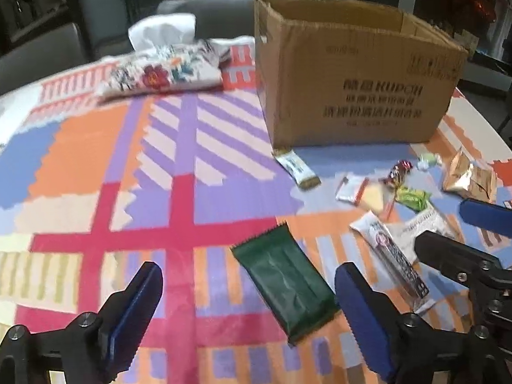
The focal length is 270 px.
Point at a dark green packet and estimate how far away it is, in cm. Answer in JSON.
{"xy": [287, 283], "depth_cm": 20.0}
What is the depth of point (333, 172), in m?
0.286
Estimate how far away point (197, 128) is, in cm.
34.1
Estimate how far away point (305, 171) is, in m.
0.275
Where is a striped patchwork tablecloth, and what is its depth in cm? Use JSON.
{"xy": [97, 177], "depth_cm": 29.1}
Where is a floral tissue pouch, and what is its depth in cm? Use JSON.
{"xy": [163, 71], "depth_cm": 37.2}
